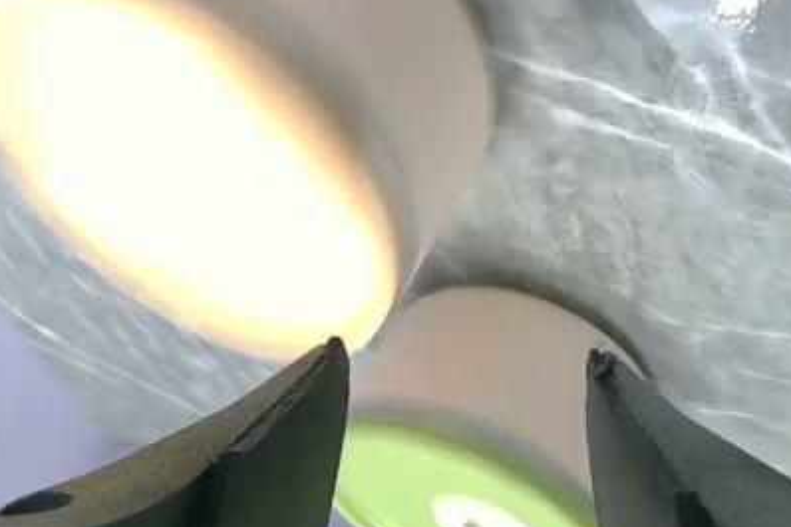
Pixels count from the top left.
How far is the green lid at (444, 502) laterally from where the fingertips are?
Left: 1.2 cm
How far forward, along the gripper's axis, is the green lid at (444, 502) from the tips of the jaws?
2.9 cm
